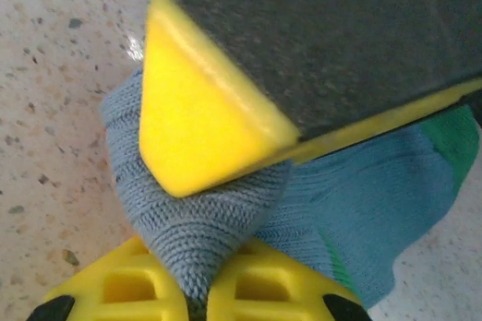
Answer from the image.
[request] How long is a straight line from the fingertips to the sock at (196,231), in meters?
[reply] 0.025m in a straight line.
